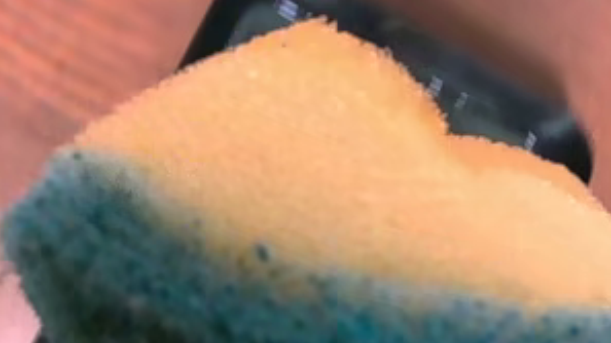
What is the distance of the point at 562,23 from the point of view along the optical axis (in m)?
0.348

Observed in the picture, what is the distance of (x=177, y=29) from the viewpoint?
1.059ft

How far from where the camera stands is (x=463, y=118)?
0.332m

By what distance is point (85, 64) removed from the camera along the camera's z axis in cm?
31.6

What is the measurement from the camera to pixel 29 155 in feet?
1.013

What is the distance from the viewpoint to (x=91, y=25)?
31.7cm

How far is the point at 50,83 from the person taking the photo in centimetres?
31.3

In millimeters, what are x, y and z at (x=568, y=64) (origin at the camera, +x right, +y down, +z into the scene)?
(139, -56, 347)

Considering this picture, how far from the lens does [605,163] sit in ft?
1.134

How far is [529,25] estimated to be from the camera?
13.61 inches

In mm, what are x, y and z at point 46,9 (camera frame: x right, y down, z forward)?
(-118, -74, 315)
